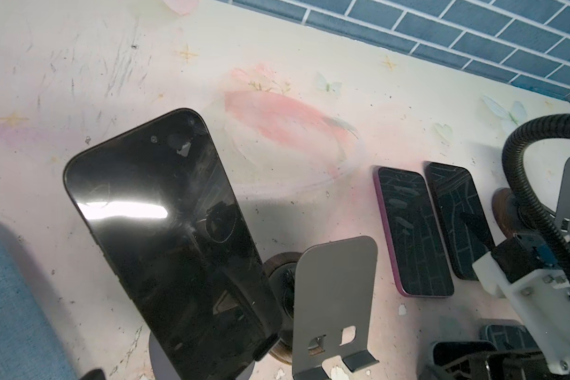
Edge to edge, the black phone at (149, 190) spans 69 millimeters.
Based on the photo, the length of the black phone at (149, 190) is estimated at 143 millimeters.
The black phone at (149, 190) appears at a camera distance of 152 millimeters.
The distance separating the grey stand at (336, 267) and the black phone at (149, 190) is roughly 137 millimeters.
